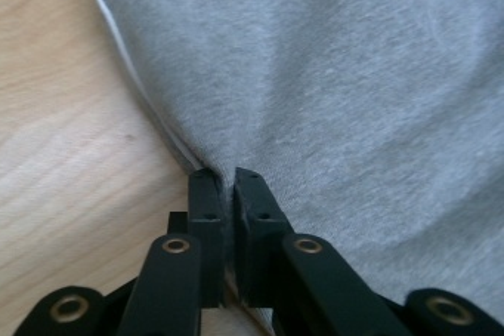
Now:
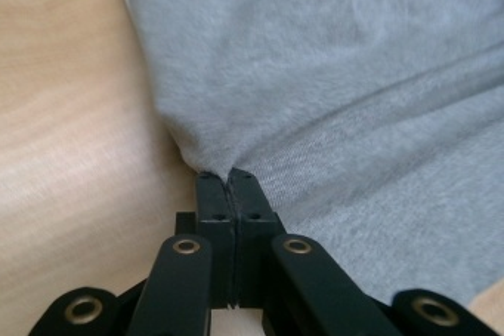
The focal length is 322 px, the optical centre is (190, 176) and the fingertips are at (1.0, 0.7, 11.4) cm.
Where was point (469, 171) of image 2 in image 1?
out of view
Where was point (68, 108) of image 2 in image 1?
[58, 144]
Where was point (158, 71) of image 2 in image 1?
[157, 80]
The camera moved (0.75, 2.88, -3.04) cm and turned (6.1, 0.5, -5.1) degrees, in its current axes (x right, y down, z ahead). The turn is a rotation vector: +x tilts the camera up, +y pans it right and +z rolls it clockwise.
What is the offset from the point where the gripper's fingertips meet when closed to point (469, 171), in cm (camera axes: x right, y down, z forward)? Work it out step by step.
Same point in image 1: out of view, so can't triangulate
Depth by eye ~ 17.9 cm
Right of the camera ~ 15.7 cm
Down from the camera ~ -0.3 cm
From the fingertips = (right, down, depth) - fingertips = (15.7, -0.3, 17.9) - (1.0, 0.7, 11.4) = (14.7, -1.0, 6.5) cm
Between the fingers? no
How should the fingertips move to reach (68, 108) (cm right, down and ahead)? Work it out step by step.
Same point in image 1: (58, 144)
Lens distortion: small
Corrected for the turn = (58, 144) rotated by (-6.1, -0.5, 5.1) degrees = (57, 167)
Disparity in y = 167 - 108 = 59 px
Pixels from centre = 167 - 176 = -9 px
Depth = (focal length * move down - pixels from centre * move ahead) / disparity = (322 * 2.88 - (-9) * (-3.04)) / 59 = (927.36 - 27.36) / 59 = 900 / 59 = 15.3 cm
Right of the camera = (x - centre x) * depth / focal length = (68 - 190) * 15.3 / 322 = -5.8 cm
Down from the camera = (y - centre y) * depth / focal length = (108 - 176) * 15.3 / 322 = -3.2 cm
From the fingertips = (right, down, depth) - fingertips = (-5.8, -3.2, 15.3) - (1.0, 0.7, 11.4) = (-6.8, -3.9, 3.9) cm
Between the fingers? no
